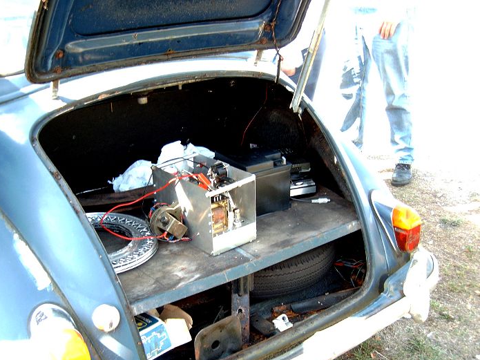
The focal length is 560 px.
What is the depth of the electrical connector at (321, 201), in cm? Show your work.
Opposite edges: (310, 201), (330, 200)
Physical size ≈ 10.2 cm
Size in the image = √((330 - 310)² + (201 - 200)²) = 20 px
Depth = focal length · physical size / size in the image = 560 · 10.2 / 20 = 285.6 cm
